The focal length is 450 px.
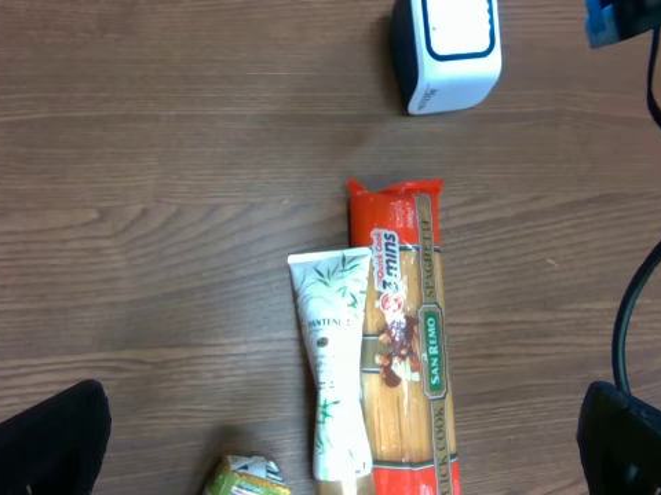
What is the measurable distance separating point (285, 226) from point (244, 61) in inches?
6.85

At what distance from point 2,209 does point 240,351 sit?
0.23m

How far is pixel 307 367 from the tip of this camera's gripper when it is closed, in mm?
312

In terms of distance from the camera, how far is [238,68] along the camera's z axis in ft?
1.46

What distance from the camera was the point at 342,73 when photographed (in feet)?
1.52

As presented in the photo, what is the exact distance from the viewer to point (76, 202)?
0.39 metres

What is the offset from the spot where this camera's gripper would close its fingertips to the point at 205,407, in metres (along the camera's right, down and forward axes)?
(-0.105, 0.101, 0.281)

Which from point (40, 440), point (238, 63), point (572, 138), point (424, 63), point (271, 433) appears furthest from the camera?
point (572, 138)

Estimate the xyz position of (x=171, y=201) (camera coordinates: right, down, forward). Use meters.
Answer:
(-0.143, -0.042, 0.405)

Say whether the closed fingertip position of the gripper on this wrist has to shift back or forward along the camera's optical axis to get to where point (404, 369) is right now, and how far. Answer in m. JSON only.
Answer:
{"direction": "forward", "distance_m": 0.281}

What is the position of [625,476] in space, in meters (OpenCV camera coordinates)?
(0.049, 0.038, 0.072)

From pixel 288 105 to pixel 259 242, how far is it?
14.3cm

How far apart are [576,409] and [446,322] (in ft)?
1.16

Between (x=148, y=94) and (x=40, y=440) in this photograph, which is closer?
(x=40, y=440)

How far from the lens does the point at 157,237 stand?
0.40 meters

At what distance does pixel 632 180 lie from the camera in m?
0.51

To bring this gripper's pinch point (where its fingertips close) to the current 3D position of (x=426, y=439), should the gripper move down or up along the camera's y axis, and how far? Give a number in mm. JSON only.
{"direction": "down", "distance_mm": 126}

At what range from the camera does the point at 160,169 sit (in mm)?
409

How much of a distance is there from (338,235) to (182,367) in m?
0.18

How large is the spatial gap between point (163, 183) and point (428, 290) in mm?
258

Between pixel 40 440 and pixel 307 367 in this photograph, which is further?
pixel 307 367

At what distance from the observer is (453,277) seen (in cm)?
44.2

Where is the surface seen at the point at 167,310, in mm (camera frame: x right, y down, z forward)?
(-140, 54, 386)

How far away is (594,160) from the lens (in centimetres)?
50.3

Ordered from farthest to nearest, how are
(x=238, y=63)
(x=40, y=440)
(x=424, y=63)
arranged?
1. (x=238, y=63)
2. (x=424, y=63)
3. (x=40, y=440)

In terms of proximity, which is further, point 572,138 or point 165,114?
point 572,138

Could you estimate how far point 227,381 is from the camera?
1.258 feet
